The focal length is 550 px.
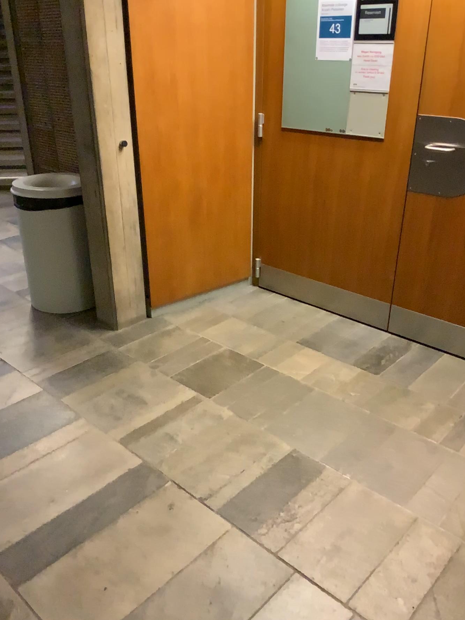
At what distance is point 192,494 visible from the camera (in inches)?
76.5

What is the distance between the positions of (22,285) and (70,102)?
1441 mm

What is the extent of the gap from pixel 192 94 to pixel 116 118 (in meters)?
0.45

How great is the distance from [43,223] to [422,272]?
2017 mm

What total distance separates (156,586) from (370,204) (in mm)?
2074

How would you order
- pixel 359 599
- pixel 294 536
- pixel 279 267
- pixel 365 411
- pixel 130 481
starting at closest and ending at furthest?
pixel 359 599 < pixel 294 536 < pixel 130 481 < pixel 365 411 < pixel 279 267

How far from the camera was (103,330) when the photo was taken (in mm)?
3068

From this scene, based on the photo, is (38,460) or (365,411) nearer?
(38,460)

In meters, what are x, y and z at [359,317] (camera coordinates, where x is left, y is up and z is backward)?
(-0.73, -0.04, -3.15)

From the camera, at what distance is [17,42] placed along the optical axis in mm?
3335

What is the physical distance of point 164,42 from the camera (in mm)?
2675

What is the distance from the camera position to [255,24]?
9.59ft

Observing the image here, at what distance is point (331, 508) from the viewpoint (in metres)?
1.89

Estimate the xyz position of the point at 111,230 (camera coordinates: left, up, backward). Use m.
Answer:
(0.63, 0.41, -2.89)

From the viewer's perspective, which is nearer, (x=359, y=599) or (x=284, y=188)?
(x=359, y=599)

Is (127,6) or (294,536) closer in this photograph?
(294,536)

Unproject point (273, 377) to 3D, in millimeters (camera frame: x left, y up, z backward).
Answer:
(-197, -320, -2643)

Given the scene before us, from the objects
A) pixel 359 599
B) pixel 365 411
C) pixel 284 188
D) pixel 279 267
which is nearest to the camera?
pixel 359 599

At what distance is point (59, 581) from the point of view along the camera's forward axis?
163 centimetres

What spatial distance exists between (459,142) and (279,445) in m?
1.55

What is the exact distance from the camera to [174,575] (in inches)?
64.8

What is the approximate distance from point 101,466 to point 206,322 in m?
1.24

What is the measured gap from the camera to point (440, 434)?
224 cm
